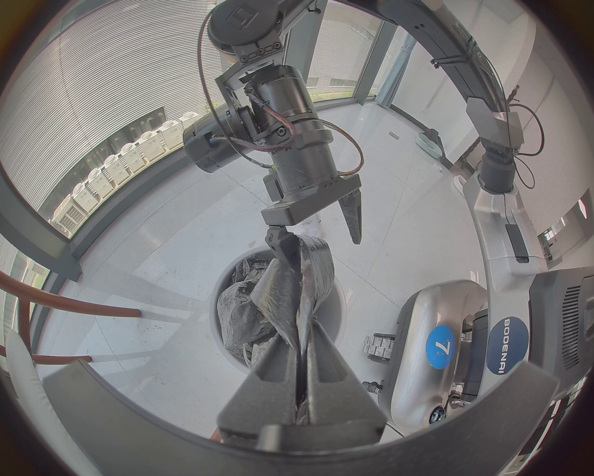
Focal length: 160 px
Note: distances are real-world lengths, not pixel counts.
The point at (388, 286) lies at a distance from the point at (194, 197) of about 86.2 cm.
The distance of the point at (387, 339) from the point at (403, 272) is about 34.7 cm.
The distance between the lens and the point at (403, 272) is 60.1 cm.
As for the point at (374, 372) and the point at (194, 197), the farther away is the point at (194, 197).
